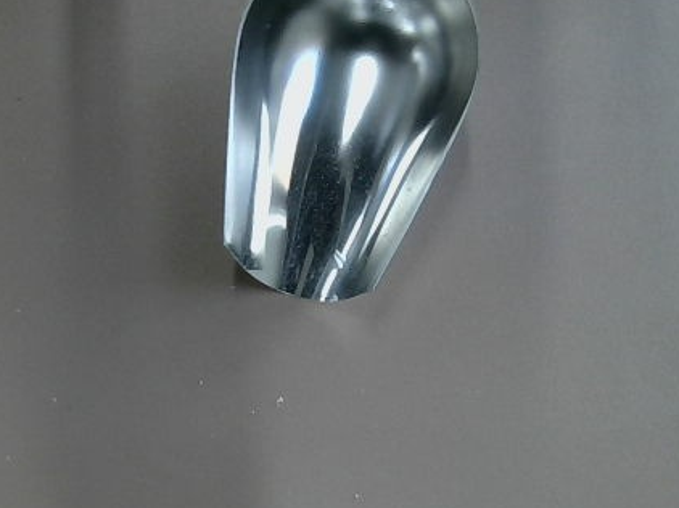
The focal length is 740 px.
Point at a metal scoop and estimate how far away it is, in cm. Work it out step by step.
Position in the image: (356, 45)
Edges: (231, 91), (460, 118)
Size in the image = √((460 − 231)² + (118 − 91)²) = 231 px
Actual size ≈ 9.3 cm
Distance from the camera = focal length × actual size / size in the image = 740 × 9.3 / 231 = 29.8 cm
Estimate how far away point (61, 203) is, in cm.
33.9
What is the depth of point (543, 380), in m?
0.323
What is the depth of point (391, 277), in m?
0.328
